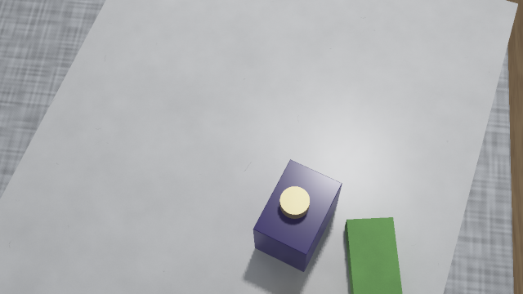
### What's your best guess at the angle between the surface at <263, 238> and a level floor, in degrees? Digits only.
89

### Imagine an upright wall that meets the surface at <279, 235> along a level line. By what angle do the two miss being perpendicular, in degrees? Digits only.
1

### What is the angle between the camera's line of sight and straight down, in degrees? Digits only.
24

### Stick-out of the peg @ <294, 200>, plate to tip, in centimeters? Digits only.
1

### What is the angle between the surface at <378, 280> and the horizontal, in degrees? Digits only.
0

